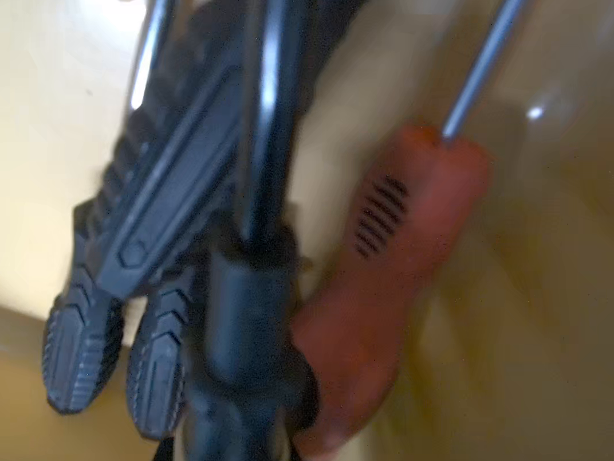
Question: How much distance separates the camera from the spot at (407, 89) (inches)? Answer in JSON.
Answer: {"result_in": 3.7}

Question: What's the z-distance of the spot at (67, 358) from the camera (inches)? Answer in JSON.
Answer: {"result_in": 3.8}

Question: Compute the depth of the spot at (116, 348) in camera coordinates. Report lengths in inches. Answer in JSON.
Answer: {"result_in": 4.2}

Question: Find the distance between the spot at (9, 26) and the camera. Report lengths in inches. Answer in JSON.
Answer: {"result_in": 3.3}

Question: How far is the spot at (2, 112) away from the spot at (407, 89) (inches)? Answer in JSON.
Answer: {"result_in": 4.1}

Question: what depth is the spot at (2, 112) at
Report lengths in inches. Answer in JSON.
Answer: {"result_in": 3.6}

